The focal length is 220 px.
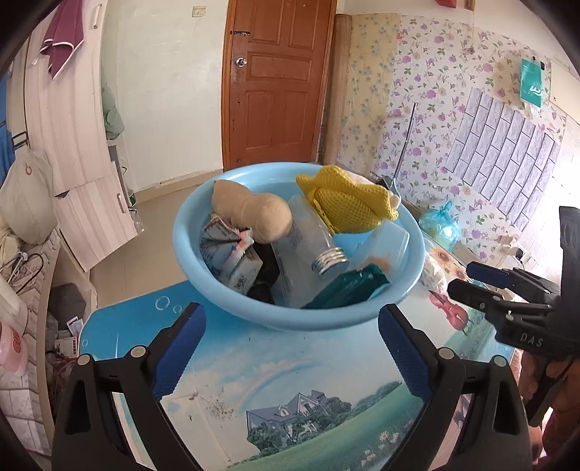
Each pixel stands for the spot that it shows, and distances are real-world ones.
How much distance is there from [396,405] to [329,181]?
22.4 cm

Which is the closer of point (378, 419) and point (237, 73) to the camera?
point (378, 419)

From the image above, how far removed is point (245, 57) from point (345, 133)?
1.028 m

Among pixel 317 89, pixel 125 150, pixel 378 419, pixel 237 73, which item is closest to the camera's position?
pixel 378 419

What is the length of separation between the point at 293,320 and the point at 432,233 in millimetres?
1272

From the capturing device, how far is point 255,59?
112.2 cm

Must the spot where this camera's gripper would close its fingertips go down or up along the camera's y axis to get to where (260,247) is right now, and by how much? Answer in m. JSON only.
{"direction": "up", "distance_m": 0.031}

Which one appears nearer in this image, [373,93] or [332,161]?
[373,93]

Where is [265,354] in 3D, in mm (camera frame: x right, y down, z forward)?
(-25, 108, 195)

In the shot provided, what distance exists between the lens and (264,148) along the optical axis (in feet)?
5.402

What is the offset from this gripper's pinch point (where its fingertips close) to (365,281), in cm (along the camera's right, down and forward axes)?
(5.5, -0.6, 2.6)

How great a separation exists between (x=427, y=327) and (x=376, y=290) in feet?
0.455

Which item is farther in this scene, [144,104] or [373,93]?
[373,93]

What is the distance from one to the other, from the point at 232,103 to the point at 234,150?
0.366 meters

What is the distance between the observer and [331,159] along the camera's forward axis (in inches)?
72.70

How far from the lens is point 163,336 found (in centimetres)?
7.4

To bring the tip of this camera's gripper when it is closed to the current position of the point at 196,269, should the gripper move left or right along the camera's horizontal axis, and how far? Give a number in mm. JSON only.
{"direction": "left", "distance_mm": 68}

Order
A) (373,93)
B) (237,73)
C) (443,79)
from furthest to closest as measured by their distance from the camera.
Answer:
(373,93)
(237,73)
(443,79)

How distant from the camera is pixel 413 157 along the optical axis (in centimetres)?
127.1

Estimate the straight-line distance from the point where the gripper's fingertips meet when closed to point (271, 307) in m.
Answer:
0.013

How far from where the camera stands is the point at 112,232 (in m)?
0.765

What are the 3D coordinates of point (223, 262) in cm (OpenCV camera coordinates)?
(-5.8, 1.7, 18.7)

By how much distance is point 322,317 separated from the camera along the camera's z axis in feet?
0.419

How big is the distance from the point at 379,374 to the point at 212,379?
0.529 ft

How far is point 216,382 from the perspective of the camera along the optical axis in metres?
0.167

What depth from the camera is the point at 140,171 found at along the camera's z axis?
1.191m

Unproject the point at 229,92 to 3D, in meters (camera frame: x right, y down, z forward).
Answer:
(-0.417, -1.006, 1.207)
